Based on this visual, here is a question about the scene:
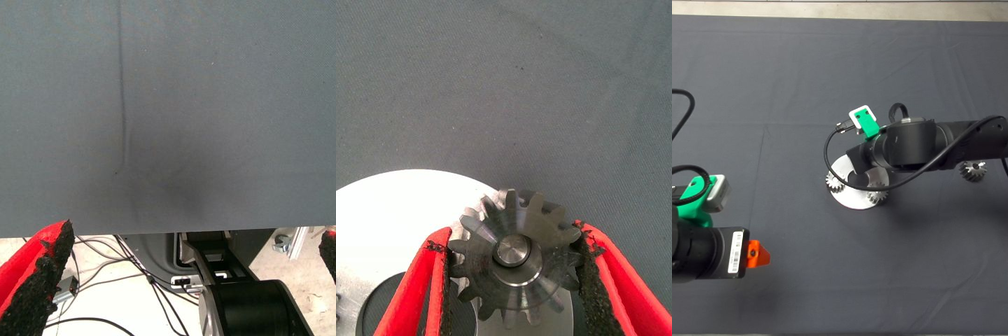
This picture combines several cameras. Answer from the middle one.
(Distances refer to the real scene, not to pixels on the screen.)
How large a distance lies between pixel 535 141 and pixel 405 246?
0.261 feet

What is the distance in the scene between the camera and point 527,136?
0.450 ft

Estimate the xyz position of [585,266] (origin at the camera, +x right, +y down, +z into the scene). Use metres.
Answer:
(0.024, 0.030, 0.082)

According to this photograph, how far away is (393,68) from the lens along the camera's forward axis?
125mm

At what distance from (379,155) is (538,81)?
0.086 metres

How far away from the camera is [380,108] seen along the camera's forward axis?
123 millimetres

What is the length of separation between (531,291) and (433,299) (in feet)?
0.098

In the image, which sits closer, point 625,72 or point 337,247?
point 337,247

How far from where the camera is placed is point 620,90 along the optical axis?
0.474ft

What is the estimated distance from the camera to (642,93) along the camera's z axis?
14.7cm

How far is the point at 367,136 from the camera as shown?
12.2 centimetres

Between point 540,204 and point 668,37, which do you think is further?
point 668,37

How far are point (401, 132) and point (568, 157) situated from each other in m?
0.084

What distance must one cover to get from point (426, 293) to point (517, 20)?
5.10 inches

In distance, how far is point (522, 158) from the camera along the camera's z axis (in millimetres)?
137

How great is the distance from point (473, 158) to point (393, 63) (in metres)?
0.059

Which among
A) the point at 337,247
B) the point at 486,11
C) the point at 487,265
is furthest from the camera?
the point at 486,11

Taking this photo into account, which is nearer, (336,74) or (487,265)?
(487,265)

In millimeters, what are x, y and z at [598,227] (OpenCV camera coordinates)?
(49, 31, 142)

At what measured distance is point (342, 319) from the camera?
0.362 feet

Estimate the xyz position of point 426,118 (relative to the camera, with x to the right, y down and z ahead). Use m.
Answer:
(-0.038, -0.024, 0.128)

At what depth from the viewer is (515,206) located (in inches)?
3.19

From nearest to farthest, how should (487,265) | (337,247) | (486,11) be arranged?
(487,265)
(337,247)
(486,11)
